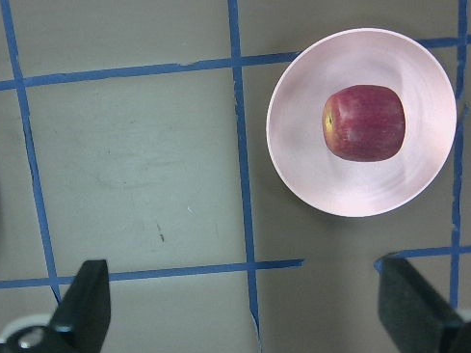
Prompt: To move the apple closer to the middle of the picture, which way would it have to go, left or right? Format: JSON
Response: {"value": "left"}

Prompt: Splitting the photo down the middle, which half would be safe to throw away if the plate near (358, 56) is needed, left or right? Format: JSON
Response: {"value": "left"}

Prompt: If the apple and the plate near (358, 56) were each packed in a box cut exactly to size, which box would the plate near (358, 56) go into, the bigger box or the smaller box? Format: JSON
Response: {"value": "the bigger box"}

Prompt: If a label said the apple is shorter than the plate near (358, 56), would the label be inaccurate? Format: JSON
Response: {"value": "no"}

